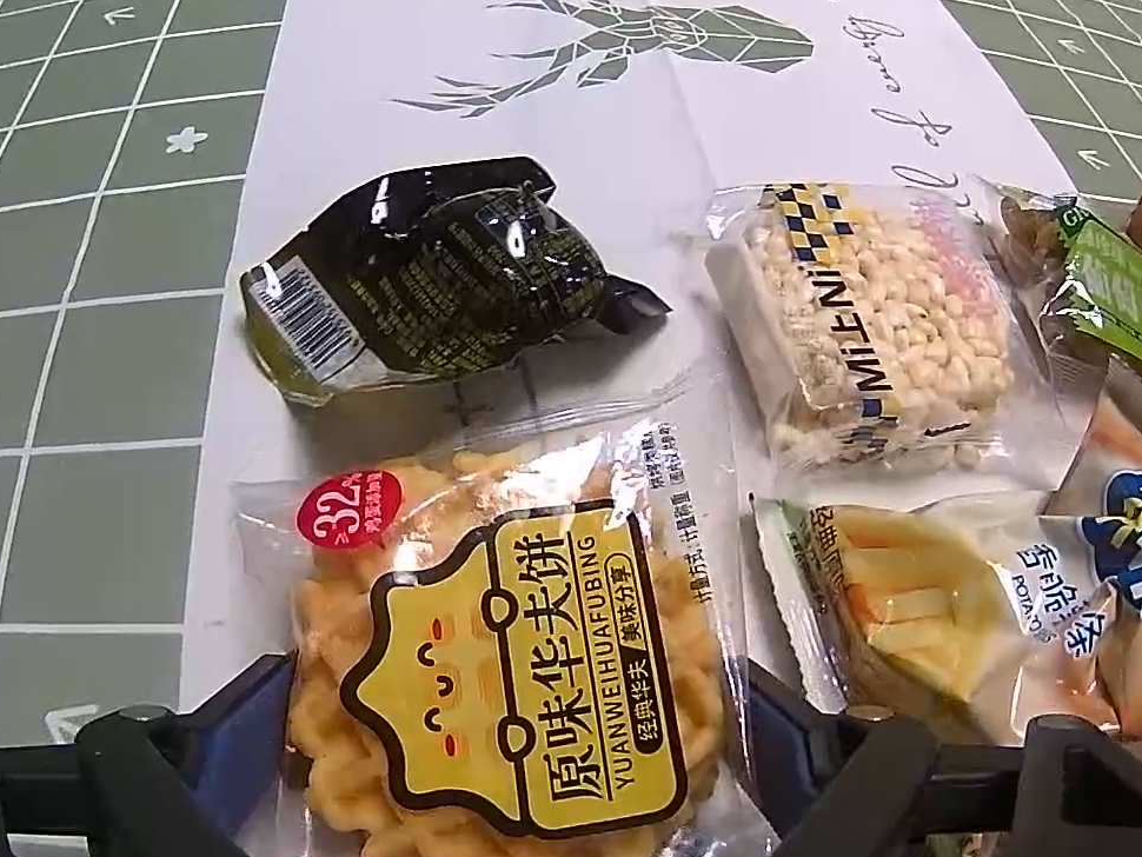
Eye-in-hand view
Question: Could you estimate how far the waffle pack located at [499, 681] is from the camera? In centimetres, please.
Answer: 14 centimetres

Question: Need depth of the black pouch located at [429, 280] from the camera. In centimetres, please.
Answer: 20 centimetres

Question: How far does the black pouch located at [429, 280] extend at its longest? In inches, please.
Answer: 3 inches

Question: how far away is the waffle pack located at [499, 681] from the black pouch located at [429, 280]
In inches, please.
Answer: 4 inches

